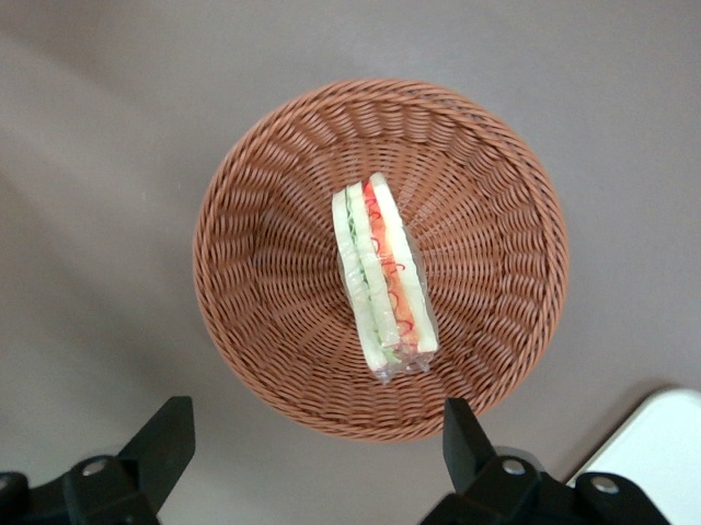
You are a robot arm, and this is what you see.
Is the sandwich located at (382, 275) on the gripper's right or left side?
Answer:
right
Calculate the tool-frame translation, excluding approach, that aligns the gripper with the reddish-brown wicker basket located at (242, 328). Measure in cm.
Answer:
8.3 cm left and 3.5 cm down
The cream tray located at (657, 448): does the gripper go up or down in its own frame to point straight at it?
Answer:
down
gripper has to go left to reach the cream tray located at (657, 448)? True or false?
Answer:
false
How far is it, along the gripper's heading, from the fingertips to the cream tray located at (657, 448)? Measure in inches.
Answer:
8.5 in
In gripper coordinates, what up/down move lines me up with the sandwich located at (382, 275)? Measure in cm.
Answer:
2.7 cm up
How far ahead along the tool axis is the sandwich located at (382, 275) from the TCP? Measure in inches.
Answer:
5.1 in
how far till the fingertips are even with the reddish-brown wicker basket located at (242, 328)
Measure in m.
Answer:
0.204 m
